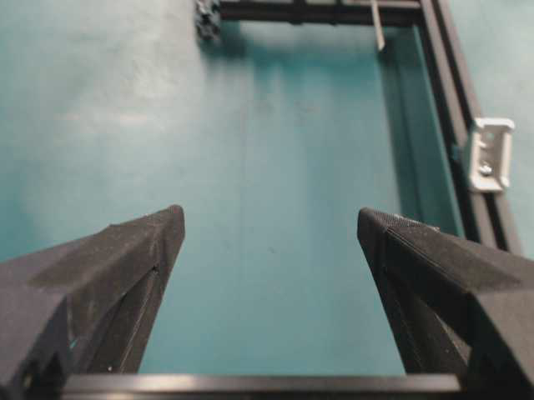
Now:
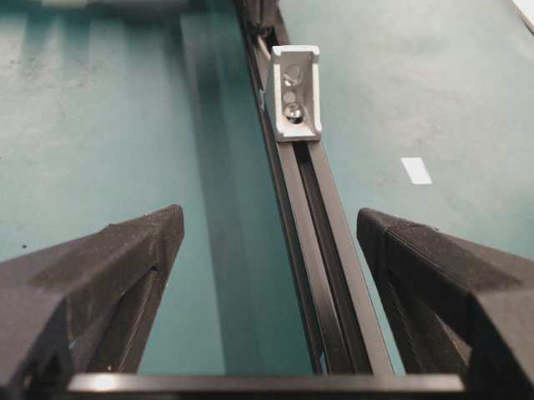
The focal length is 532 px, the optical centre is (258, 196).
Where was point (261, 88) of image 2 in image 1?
[455, 144]
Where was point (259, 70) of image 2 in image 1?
[455, 130]
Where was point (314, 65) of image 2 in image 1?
[508, 135]
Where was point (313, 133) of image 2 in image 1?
[500, 187]
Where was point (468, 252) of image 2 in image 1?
on the gripper
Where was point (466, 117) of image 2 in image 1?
out of view
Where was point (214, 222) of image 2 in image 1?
hidden
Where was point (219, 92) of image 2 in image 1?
[410, 135]
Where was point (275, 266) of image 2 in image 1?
hidden
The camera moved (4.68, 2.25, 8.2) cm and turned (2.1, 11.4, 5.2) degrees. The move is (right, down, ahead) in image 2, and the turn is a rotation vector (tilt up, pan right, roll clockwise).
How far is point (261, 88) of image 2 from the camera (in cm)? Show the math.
Match in image 1: (455, 144)
Lens distortion: small
With the camera's turn undone = (455, 144) rotated by (-2.1, -11.4, -5.2) degrees = (337, 154)
Parallax in x = 337 - 261 = 76 px
Pixels from centre = 337 - 258 = 79 px
Depth = (focal length × move right - pixels from centre × move ahead) / parallax = (532 × 4.68 - 79 × 8.2) / 76 = (2489.76 - 647.8) / 76 = 1841.96 / 76 = 24.2 cm
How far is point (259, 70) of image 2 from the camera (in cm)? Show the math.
Match in image 1: (455, 130)
Lens distortion: small
With the camera's turn undone = (455, 130) rotated by (-2.1, -11.4, -5.2) degrees = (336, 141)
Parallax in x = 336 - 259 = 77 px
Pixels from centre = 336 - 258 = 78 px
Depth = (focal length × move right - pixels from centre × move ahead) / parallax = (532 × 4.68 - 78 × 8.2) / 77 = (2489.76 - 639.6) / 77 = 1850.16 / 77 = 24.0 cm
